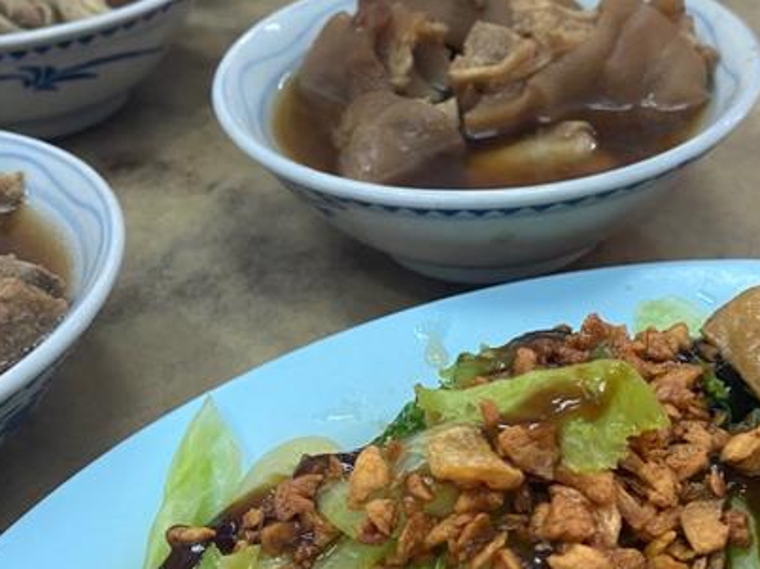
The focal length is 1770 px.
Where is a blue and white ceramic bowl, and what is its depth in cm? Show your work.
Pixel: (477, 214)
Edges: (246, 154), (742, 120)
Apparent size = sqrt((742 - 246)^2 + (154 - 120)^2) = 497 px
Actual size: about 14.0 cm
Depth = focal length * actual size / apparent size = 1770 * 14.0 / 497 = 49.9 cm
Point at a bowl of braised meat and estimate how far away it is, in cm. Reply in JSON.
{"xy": [484, 101], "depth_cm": 53.3}
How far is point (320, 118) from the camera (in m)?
0.550
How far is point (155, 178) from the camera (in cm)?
61.6
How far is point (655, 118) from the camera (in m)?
0.534
